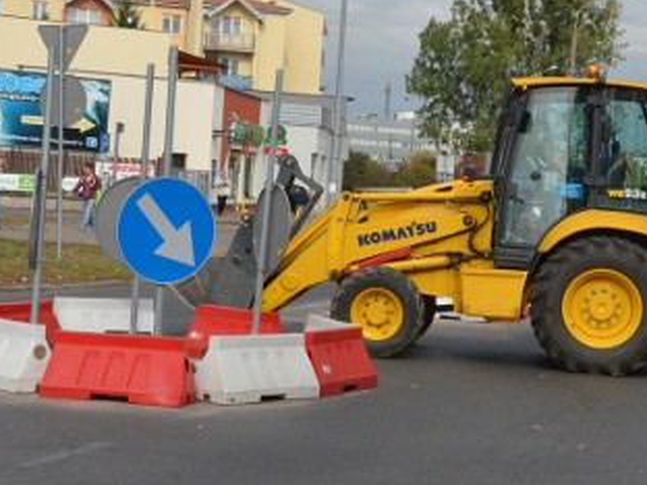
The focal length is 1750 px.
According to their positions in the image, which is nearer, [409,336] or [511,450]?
[511,450]

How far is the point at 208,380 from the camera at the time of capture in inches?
497

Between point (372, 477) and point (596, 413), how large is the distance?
3761 mm

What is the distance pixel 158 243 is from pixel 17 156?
63.3 m

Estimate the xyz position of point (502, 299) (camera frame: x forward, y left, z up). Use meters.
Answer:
(16.20, -1.66, -0.53)

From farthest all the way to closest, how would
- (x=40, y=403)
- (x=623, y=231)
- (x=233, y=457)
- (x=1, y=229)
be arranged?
(x=1, y=229) → (x=623, y=231) → (x=40, y=403) → (x=233, y=457)

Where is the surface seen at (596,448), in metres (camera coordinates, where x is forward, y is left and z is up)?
(11.23, -1.75, -1.33)

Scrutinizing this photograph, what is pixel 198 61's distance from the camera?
3882 cm

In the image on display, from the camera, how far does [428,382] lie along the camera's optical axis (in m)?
14.7

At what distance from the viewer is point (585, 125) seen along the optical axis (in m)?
16.2

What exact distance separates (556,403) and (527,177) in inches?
129

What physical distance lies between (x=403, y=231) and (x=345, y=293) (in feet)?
2.90

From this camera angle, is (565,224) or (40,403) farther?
(565,224)

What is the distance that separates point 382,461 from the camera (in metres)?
10.4

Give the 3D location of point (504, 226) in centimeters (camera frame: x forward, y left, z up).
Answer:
(1630, -170, 14)

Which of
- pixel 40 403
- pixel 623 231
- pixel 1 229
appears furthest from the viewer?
pixel 1 229

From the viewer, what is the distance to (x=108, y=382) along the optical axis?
12.4 m

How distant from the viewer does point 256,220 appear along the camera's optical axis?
1427 cm

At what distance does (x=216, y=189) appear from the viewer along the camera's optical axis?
67.4m

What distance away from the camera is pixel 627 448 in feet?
37.0

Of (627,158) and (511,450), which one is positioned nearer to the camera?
(511,450)

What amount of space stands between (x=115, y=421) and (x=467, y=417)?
2575 millimetres

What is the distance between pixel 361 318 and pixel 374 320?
0.12 m
